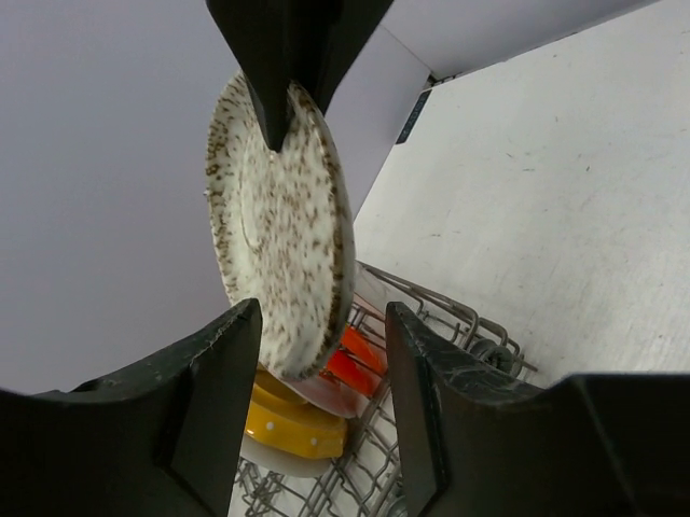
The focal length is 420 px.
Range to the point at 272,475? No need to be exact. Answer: In this image, the depth of the point at 272,475 is roughly 58 centimeters.
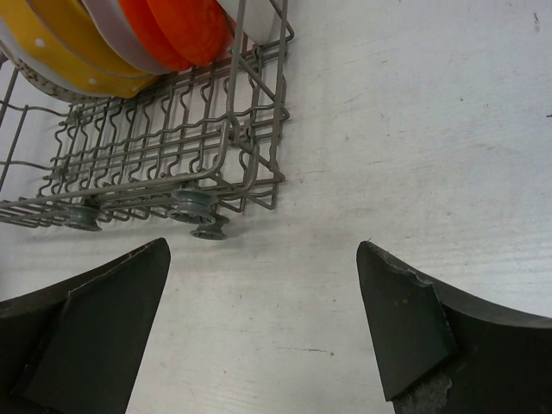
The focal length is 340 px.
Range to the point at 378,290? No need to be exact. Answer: In this image, the depth of the point at 378,290 is roughly 12 centimeters.
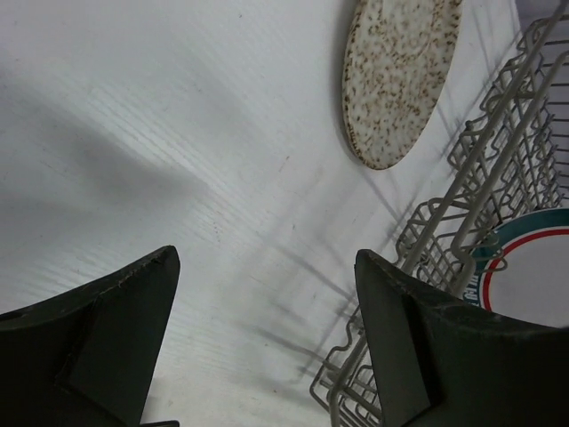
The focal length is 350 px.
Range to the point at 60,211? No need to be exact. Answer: In this image, the depth of the point at 60,211 is roughly 16 centimeters.
